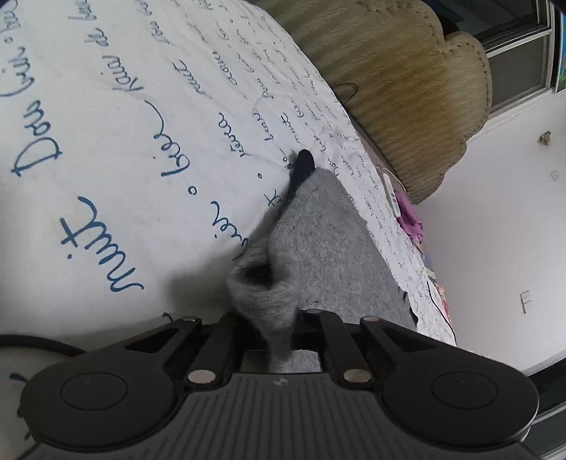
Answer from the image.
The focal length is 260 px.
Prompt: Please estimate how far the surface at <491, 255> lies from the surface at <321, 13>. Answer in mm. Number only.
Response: 1989

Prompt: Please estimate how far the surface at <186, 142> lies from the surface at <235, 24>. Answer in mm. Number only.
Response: 295

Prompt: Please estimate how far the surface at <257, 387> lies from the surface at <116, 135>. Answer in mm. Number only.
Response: 125

